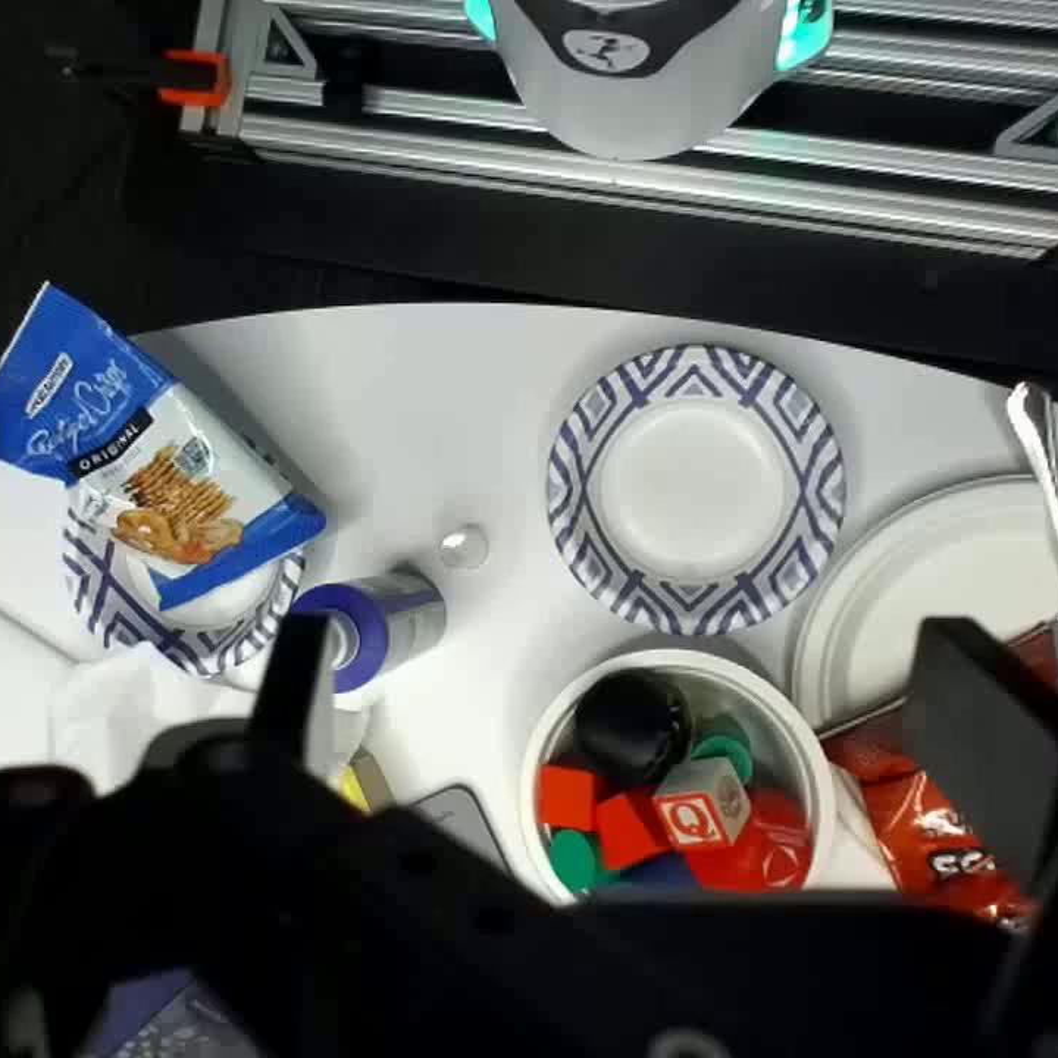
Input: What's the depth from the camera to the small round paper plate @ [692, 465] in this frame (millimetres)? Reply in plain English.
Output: The small round paper plate @ [692, 465] appears at a camera distance of 585 millimetres.
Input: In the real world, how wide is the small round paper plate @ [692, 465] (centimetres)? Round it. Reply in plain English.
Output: To fit around the small round paper plate @ [692, 465], the fingers should spread 15 centimetres.
